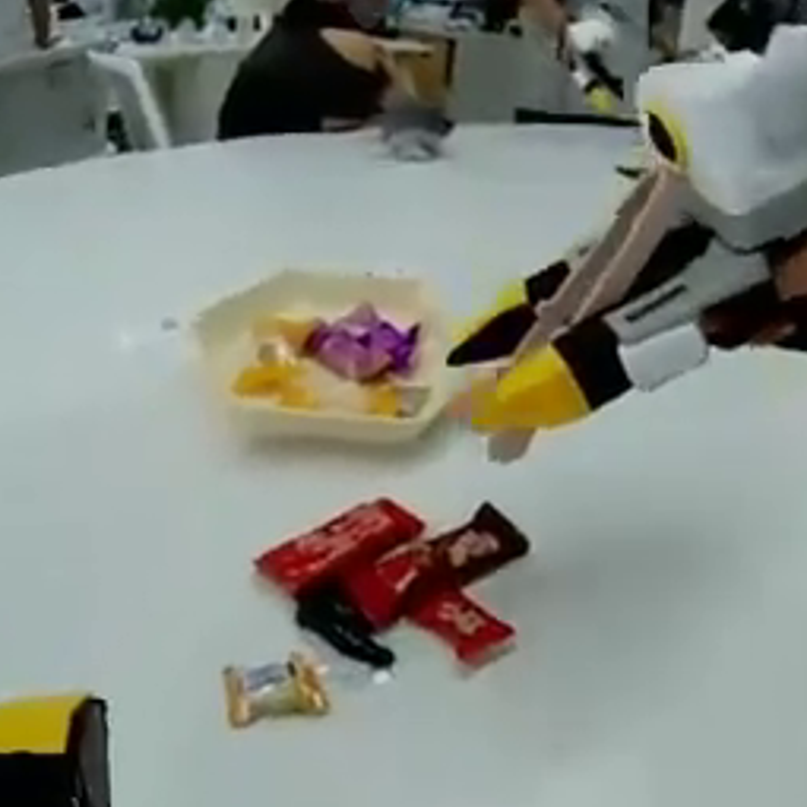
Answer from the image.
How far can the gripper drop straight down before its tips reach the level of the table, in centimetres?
14.9 centimetres
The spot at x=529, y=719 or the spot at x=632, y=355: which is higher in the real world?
the spot at x=632, y=355
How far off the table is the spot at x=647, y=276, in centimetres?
16.2 centimetres
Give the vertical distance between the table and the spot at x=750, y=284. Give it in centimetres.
17.6 centimetres
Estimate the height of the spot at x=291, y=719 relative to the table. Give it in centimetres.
0.0 centimetres
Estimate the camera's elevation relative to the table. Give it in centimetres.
25.8 centimetres
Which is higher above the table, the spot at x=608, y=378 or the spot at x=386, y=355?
the spot at x=608, y=378
